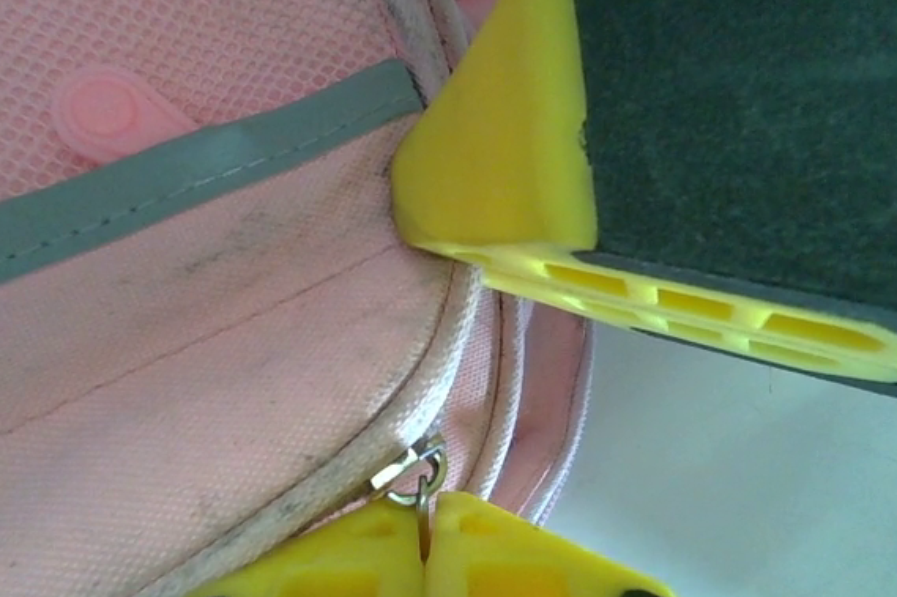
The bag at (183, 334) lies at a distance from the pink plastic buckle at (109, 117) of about 1.2 inches.
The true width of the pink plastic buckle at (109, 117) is 0.5 inches.
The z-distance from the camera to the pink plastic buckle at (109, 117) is 3.2 inches.
